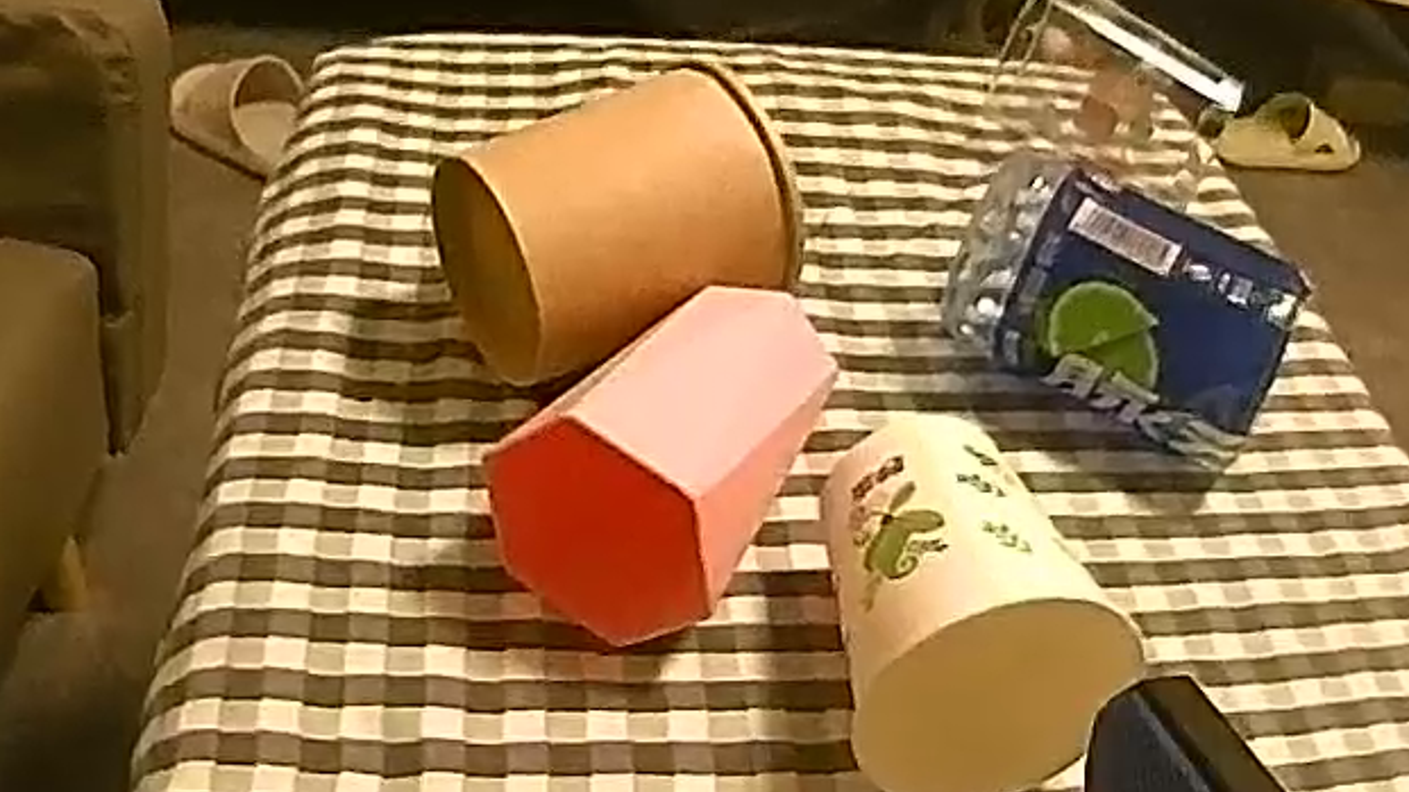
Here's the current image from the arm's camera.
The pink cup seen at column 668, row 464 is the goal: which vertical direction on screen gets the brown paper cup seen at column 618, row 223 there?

Down

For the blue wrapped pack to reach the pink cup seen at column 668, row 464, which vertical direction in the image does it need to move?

Down

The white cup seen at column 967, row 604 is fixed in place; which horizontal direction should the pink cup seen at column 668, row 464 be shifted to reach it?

Right

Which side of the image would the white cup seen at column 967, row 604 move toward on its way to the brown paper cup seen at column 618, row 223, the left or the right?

Left

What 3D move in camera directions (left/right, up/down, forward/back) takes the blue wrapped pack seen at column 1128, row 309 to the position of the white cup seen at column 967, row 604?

8.9 centimeters to the left, 6.2 centimeters down and 11.0 centimeters back

